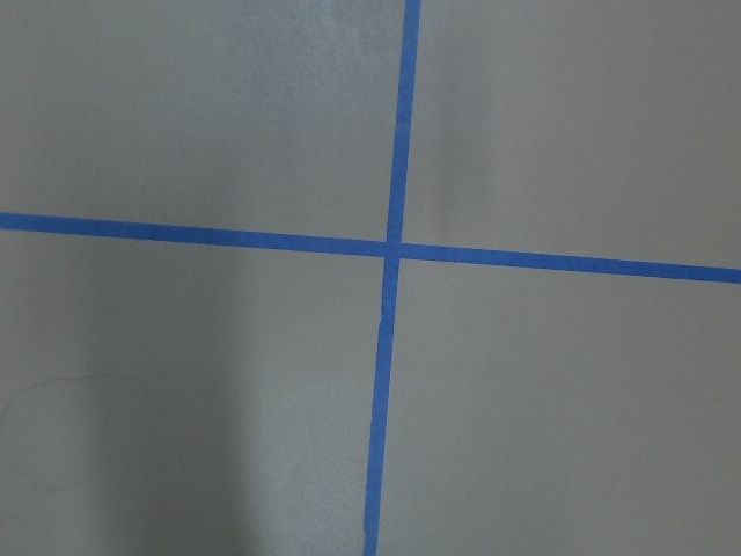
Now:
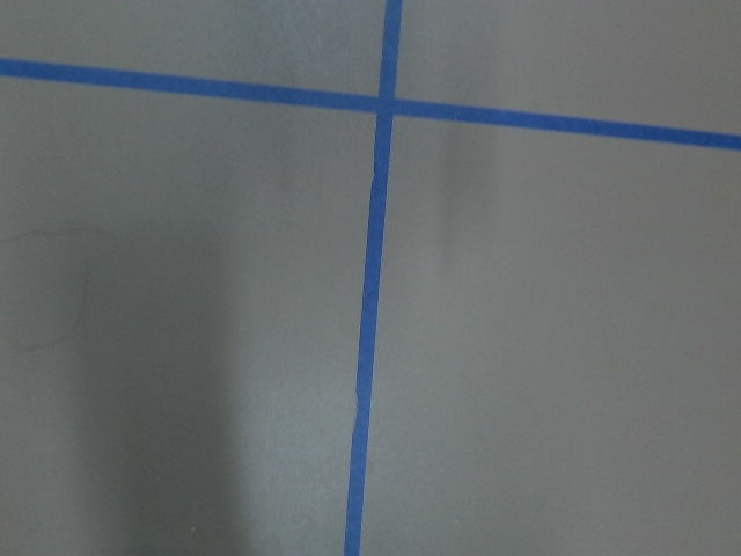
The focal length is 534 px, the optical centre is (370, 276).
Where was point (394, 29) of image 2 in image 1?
[400, 179]
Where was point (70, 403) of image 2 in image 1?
[88, 541]
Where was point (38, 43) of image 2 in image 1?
[64, 200]
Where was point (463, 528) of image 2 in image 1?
out of view
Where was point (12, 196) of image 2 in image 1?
[36, 344]
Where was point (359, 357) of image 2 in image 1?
[367, 490]
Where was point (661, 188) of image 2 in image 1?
[657, 321]
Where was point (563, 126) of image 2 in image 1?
[562, 265]
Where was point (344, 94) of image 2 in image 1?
[353, 240]
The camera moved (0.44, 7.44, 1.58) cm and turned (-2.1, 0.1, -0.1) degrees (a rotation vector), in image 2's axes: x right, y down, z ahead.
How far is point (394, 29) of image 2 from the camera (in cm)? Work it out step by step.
In image 1: (400, 179)
Lens distortion: small
Corrected for the turn = (400, 179) rotated by (2.1, -0.1, 0.1) degrees = (399, 159)
Disparity in y = 159 - 29 = 130 px
Pixels from centre = 159 - 276 = -117 px
Depth = (focal length * move down - pixels from centre * move ahead) / disparity = (534 * 7.44 - (-117) * 1.58) / 130 = (3972.96 - (-184.86)) / 130 = 4157.82 / 130 = 32.0 cm
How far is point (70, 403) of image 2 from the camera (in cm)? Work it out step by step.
In image 1: (88, 541)
Lens distortion: small
Corrected for the turn = (88, 541) rotated by (2.1, -0.1, 0.1) degrees = (91, 517)
Disparity in y = 517 - 403 = 114 px
Pixels from centre = 517 - 276 = 241 px
Depth = (focal length * move down - pixels from centre * move ahead) / disparity = (534 * 7.44 - 241 * 1.58) / 114 = (3972.96 - 380.78) / 114 = 3592.18 / 114 = 31.5 cm
